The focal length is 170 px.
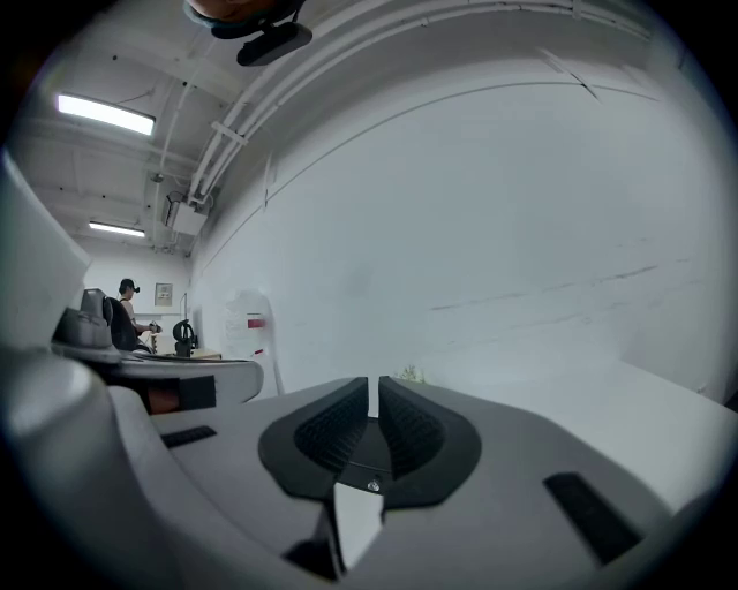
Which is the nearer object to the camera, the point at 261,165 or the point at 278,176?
the point at 278,176

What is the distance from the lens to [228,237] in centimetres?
175.7

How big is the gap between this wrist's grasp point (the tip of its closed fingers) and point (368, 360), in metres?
0.660

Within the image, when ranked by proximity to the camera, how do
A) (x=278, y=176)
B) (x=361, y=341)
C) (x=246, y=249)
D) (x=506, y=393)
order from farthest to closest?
(x=246, y=249), (x=278, y=176), (x=361, y=341), (x=506, y=393)

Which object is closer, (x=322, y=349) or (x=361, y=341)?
(x=361, y=341)

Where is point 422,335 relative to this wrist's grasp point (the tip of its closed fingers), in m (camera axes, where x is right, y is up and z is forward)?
(0.191, -0.102, 0.513)

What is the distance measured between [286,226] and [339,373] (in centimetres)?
101.9

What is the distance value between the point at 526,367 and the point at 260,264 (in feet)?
5.596

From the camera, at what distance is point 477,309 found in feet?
1.743

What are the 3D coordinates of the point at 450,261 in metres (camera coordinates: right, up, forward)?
(0.277, 0.118, 0.587)

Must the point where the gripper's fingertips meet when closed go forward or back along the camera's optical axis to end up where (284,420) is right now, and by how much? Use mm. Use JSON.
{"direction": "back", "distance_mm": 55}

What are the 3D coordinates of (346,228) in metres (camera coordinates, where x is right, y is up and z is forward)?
(-0.130, 0.324, 0.831)

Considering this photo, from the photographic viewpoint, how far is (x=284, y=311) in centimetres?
104.4

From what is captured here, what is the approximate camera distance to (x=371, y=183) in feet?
2.547

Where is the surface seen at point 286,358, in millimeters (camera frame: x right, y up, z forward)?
(-554, -420, 1017)

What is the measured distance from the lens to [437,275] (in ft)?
1.992

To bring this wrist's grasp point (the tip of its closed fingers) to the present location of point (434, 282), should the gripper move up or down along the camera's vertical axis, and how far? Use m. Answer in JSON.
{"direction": "up", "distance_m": 0.093}

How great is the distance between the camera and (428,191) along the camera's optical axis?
636mm

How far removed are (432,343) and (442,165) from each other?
2.389 feet

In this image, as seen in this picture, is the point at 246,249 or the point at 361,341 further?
the point at 246,249

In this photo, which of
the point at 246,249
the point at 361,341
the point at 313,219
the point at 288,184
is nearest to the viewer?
the point at 361,341

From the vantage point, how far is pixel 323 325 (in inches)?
34.04

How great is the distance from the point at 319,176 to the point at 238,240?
1305 mm

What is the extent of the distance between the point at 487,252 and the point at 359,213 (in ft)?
1.930

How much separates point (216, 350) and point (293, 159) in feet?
8.628

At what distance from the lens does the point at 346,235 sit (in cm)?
82.8

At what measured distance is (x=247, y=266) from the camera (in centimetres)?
139.0
